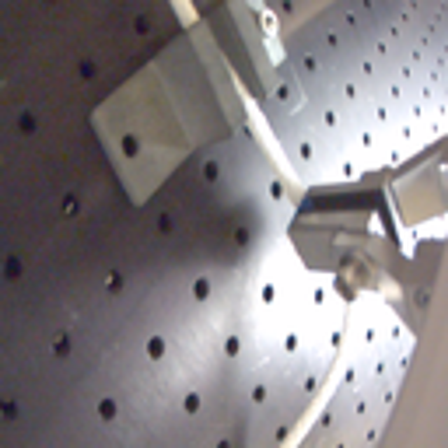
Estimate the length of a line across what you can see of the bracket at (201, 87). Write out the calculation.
True span ~ 6.3 cm
Edges: (108, 160), (268, 35)
Span in the image = sqrt((268 - 108)**2 + (160 - 35)**2) = 203 px
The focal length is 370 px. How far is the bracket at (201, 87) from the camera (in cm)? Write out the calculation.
Depth = focal length * true span / span in the image = 370 * 6.3 / 203 = 11.5 cm
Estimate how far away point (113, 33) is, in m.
0.117
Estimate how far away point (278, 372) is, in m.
0.165
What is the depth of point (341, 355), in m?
0.149
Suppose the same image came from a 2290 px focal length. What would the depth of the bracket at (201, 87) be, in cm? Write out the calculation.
Depth = focal length * true span / span in the image = 2290 * 6.3 / 203 = 71.1 cm
